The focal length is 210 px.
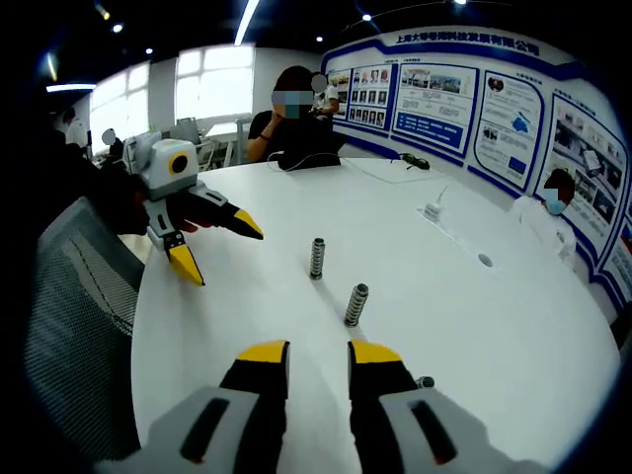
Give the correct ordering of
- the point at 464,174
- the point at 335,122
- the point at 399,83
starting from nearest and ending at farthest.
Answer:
the point at 464,174 < the point at 399,83 < the point at 335,122

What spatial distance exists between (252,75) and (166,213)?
4.51 meters

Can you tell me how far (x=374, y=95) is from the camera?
2.44 m

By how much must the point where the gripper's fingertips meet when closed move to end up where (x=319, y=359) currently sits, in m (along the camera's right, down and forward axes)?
(-0.004, 0.050, 0.054)

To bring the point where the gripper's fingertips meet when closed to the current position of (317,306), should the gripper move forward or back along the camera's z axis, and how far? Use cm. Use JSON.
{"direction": "forward", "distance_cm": 10.7}

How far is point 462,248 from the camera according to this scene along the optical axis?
14.02 inches

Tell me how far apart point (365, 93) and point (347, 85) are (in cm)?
59.7

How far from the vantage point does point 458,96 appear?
4.454ft

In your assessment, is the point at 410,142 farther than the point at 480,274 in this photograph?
Yes

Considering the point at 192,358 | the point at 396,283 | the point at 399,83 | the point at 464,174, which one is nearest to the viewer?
the point at 192,358

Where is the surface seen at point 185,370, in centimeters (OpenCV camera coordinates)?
(-13.2, 12.5, 14.6)

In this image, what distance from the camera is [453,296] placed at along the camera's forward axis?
25.1 centimetres

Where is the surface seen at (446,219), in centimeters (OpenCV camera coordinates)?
(32.2, -6.2, 45.4)

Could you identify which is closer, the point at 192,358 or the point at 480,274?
the point at 192,358

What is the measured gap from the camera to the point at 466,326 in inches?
8.22

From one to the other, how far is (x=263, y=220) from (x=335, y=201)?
0.564ft

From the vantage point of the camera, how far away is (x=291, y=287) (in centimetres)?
25.3

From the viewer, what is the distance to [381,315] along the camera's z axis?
0.742ft

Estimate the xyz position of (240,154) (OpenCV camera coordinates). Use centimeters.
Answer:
(-46.1, -52.7, 108.1)

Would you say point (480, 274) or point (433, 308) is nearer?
point (433, 308)

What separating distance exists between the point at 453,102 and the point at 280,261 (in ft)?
7.85

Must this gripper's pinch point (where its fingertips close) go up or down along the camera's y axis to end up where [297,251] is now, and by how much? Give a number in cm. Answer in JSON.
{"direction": "up", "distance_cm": 5.1}

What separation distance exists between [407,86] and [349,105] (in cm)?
137.6

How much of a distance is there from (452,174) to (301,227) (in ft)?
7.20

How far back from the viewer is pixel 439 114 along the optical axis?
166.9cm

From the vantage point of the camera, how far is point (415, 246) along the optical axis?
0.35 meters

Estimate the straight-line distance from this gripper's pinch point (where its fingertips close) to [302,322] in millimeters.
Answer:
94
